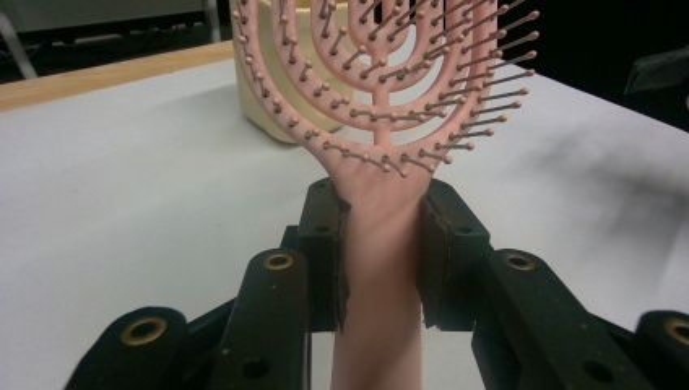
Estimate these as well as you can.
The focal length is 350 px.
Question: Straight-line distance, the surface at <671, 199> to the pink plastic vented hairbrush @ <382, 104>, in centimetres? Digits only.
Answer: 36.0

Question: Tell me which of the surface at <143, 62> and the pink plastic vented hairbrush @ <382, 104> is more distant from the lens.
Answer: surface at <143, 62>

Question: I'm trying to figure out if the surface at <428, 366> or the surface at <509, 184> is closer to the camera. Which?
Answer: surface at <428, 366>

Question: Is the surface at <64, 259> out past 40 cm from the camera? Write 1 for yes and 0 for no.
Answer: 0

